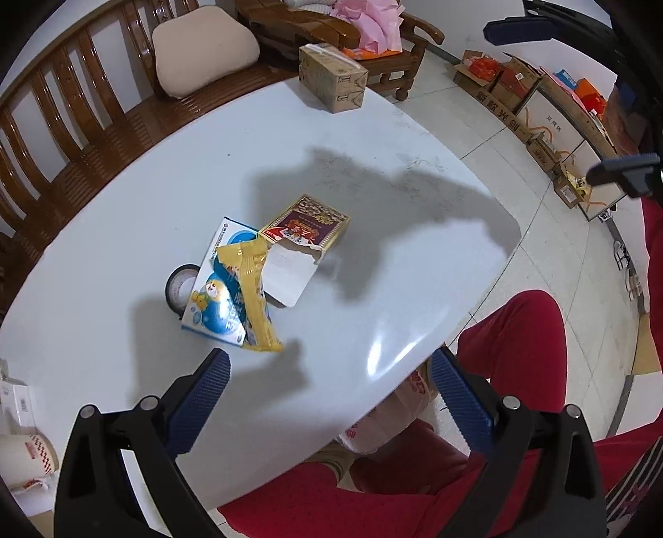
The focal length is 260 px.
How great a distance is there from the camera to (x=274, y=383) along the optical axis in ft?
0.749

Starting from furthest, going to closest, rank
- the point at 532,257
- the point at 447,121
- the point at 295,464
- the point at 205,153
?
the point at 447,121, the point at 532,257, the point at 205,153, the point at 295,464

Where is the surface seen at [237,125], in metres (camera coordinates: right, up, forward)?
(-0.142, 0.235, 0.322)

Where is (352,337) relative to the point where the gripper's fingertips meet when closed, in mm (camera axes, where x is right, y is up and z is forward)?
(24, -24, 118)

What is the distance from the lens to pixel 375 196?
0.976ft

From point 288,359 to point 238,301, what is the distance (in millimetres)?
74

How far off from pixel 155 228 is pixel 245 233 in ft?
0.471

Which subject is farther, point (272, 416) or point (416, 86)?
point (416, 86)

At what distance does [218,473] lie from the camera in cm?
19.1

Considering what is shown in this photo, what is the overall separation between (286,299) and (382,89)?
50.17 inches

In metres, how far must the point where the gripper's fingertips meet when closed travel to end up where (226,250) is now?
0.110

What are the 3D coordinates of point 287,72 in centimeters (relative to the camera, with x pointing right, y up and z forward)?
(-15.9, 78.2, 72.4)

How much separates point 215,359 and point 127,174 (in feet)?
1.275

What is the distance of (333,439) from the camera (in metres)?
0.220

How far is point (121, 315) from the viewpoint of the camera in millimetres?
228

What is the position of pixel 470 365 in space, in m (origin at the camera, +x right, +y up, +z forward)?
(0.350, -0.216, 0.532)

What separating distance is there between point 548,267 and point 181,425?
1.478 meters

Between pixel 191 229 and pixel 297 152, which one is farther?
pixel 297 152

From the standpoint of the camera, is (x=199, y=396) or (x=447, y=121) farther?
(x=447, y=121)

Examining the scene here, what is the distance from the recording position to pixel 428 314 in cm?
26.2

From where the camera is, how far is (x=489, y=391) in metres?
0.071

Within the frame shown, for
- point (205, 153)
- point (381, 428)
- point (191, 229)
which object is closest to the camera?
point (191, 229)

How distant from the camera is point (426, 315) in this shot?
0.856 ft

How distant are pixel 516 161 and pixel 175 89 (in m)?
1.810

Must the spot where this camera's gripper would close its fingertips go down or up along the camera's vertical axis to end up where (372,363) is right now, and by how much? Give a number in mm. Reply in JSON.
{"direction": "down", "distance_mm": 52}

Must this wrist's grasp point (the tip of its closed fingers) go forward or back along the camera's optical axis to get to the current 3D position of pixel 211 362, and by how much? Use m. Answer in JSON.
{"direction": "back", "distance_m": 0.037}

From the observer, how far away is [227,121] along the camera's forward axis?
0.325 metres
